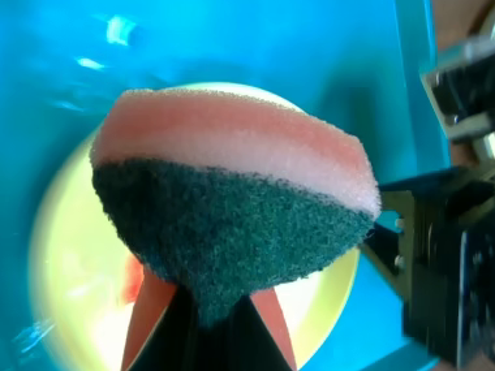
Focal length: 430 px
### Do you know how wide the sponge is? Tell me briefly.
Just about 4.7 centimeters.

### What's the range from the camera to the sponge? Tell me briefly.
Estimated at 7.3 centimeters.

